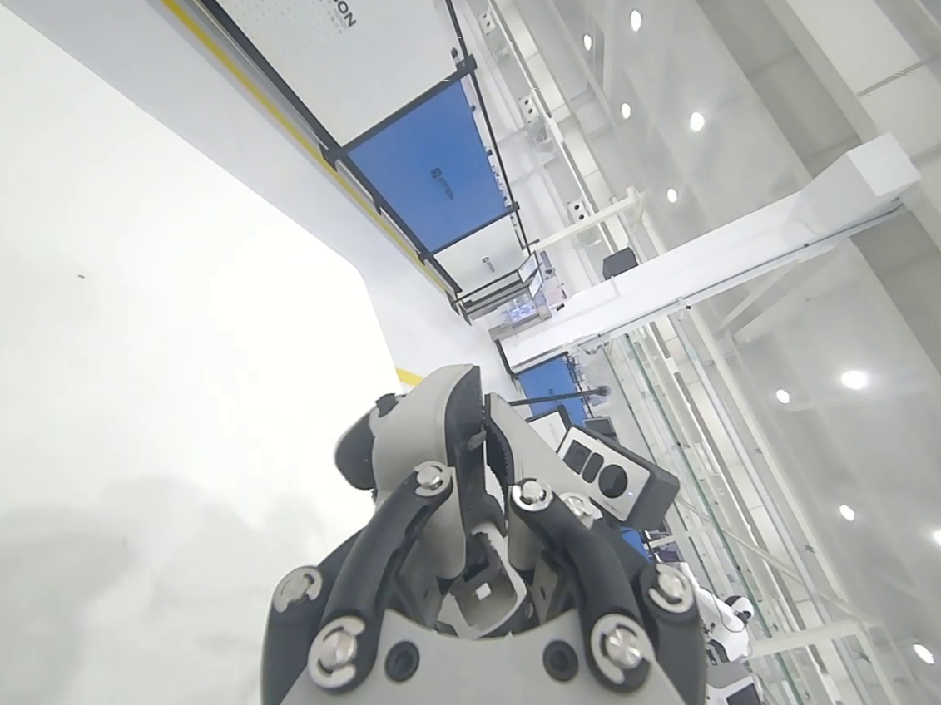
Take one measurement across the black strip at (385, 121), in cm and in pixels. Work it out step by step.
Real span ≈ 99.4 cm
Edges: (329, 160), (474, 61)
Span in the image = √((474 − 329)² + (160 − 61)²) = 176 px
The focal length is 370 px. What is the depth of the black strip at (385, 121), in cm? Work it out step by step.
Distance = focal length × real span ÷ span in the image = 370 × 99.4 ÷ 176 = 209.0 cm
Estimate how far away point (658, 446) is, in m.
4.820
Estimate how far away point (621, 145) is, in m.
4.472
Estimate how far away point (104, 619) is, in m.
0.194
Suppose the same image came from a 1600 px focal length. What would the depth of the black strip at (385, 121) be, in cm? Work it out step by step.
Distance = focal length × real span ÷ span in the image = 1600 × 99.4 ÷ 176 = 903.6 cm
